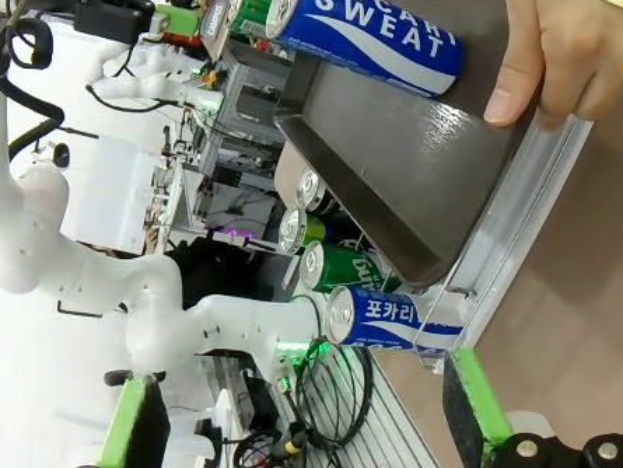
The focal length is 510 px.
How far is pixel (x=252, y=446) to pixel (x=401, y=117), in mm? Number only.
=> 1000
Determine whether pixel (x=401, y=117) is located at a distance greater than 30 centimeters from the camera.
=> yes
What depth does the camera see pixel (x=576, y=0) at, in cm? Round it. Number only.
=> 19
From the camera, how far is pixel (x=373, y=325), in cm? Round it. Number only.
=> 43
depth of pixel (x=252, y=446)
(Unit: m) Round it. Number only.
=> 1.17
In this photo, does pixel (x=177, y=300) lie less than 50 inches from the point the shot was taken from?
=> yes
